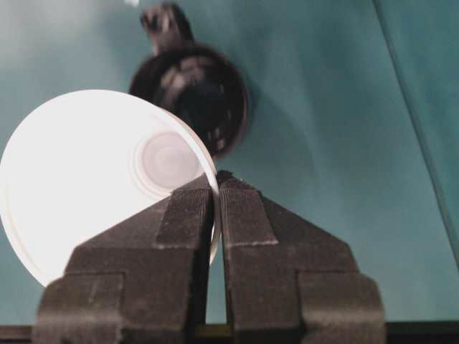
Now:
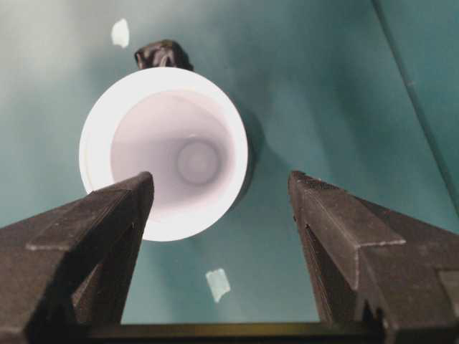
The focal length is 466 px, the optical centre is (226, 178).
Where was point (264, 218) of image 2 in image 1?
[258, 164]
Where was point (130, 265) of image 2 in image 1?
on the gripper
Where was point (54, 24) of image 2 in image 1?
out of view
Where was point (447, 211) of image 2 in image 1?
[416, 160]
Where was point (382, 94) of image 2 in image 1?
[367, 55]
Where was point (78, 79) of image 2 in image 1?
[91, 33]
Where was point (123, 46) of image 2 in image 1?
[134, 6]
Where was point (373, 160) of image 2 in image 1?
[355, 115]
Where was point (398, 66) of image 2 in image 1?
[383, 30]
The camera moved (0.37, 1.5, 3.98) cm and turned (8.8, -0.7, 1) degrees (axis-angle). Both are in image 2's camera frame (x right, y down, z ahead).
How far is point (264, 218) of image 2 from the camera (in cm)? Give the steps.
Same point in image 1: (258, 164)
Lens distortion: small
Corrected for the turn = (258, 164) rotated by (-8.8, 0.7, -1) degrees = (264, 235)
Disparity in y = 235 - 218 = 17 px
Pixels from centre = 235 - 178 = 57 px
Depth = (focal length * move down - pixels from centre * move ahead) / disparity = (466 * 1.5 - 57 * 3.98) / 17 = (699 - 226.86) / 17 = 472.14 / 17 = 27.8 cm
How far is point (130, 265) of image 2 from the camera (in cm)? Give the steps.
Same point in image 1: it moves with the camera, so can't triangulate
Depth by eye ≈ 13.5 cm
